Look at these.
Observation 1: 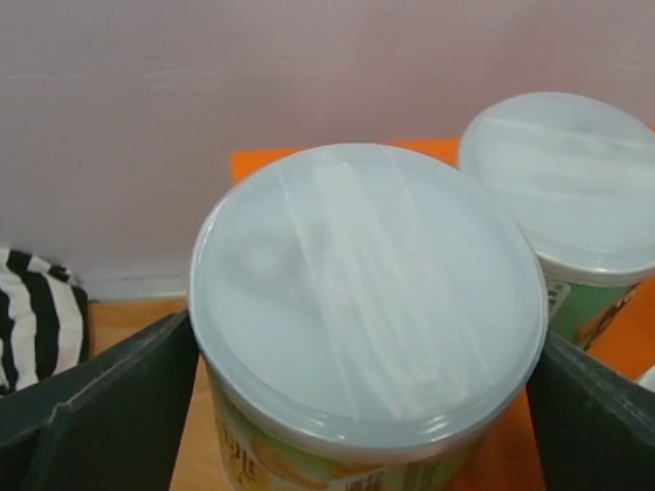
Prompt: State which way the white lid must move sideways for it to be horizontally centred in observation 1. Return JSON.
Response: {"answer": "left"}

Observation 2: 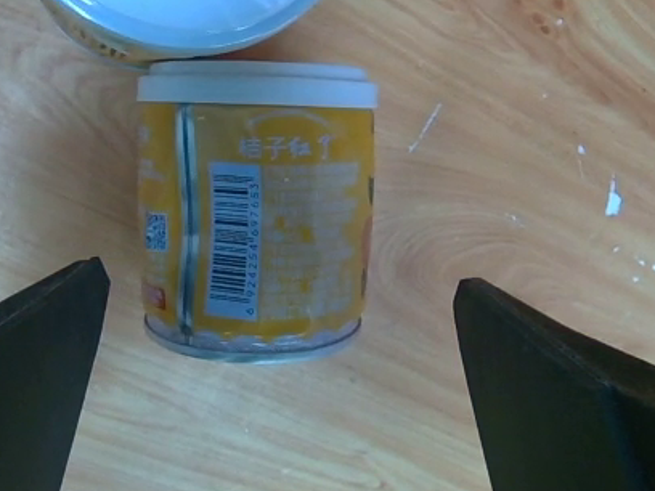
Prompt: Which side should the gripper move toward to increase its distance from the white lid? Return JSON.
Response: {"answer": "right"}

